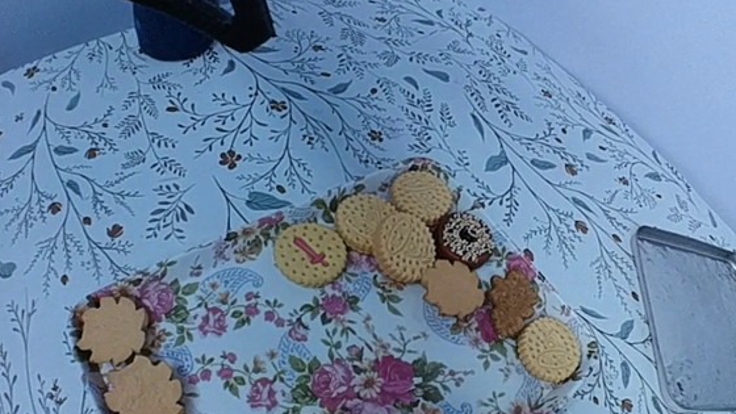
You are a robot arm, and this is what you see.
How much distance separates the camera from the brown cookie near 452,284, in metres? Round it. ~0.29 m
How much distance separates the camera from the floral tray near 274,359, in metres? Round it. ~0.24 m
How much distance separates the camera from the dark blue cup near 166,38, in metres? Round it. ~0.36 m
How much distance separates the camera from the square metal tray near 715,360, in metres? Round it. ~0.33 m
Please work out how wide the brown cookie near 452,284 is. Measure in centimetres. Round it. ~4 cm
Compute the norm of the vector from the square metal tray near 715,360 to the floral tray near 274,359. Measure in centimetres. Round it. ~38 cm
